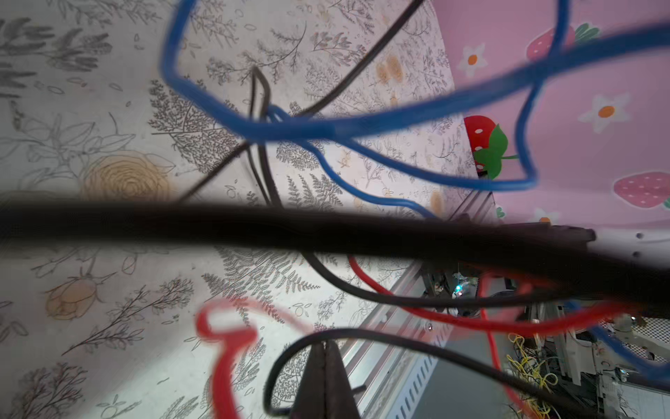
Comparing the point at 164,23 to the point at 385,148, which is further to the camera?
the point at 385,148

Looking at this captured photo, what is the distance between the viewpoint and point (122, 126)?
135mm

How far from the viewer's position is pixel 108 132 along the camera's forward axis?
0.131 meters

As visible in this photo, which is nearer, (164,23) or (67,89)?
(67,89)

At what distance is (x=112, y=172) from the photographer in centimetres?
13.0

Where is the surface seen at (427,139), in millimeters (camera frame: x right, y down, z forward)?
(170, -126, 390)

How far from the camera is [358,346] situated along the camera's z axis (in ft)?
0.777

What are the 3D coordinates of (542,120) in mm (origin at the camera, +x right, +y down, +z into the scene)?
(445, -190, 478)

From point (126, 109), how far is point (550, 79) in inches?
26.04

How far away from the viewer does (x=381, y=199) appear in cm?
28.7

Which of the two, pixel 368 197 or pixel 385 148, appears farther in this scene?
pixel 385 148

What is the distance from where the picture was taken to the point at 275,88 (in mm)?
205

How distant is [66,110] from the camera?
4.78 inches

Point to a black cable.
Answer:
(399,342)

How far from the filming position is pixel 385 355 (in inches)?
10.25

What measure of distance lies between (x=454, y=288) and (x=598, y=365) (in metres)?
1.047

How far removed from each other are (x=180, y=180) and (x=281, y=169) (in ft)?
0.250

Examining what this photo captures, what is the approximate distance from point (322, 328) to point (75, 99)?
0.217m
